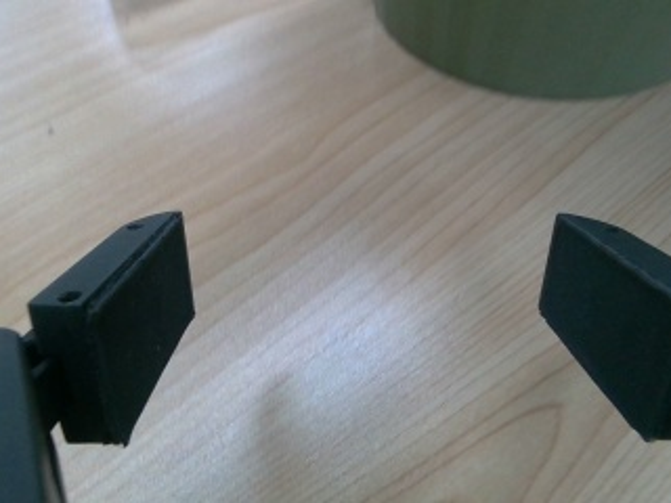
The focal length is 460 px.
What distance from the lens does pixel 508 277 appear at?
14.8cm

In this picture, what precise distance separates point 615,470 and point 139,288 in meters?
0.126

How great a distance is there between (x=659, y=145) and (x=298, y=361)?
157 mm

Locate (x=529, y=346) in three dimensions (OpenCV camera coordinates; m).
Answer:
(0.059, 0.029, 0.136)

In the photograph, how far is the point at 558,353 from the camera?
13.5cm

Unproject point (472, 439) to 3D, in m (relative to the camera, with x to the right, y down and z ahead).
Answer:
(0.038, 0.052, 0.125)

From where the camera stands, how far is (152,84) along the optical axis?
0.208 metres

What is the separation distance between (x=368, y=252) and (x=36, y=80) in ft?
0.602

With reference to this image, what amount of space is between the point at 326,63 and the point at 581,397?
0.167m

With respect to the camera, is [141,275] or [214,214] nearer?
[141,275]

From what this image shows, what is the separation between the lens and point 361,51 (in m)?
0.209

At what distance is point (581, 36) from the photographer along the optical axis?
157 mm

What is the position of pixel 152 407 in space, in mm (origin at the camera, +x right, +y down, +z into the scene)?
(-54, 46, 135)

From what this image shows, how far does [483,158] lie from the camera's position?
173mm

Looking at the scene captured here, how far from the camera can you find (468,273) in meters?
0.149

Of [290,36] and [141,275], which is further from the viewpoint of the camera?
[290,36]

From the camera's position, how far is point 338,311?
146 mm

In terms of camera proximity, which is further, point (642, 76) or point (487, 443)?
point (642, 76)

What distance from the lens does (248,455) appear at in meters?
0.126

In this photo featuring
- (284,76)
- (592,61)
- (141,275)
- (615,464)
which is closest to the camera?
(141,275)

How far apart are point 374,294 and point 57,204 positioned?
0.420 ft

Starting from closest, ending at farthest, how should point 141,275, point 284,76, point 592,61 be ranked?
point 141,275 → point 592,61 → point 284,76
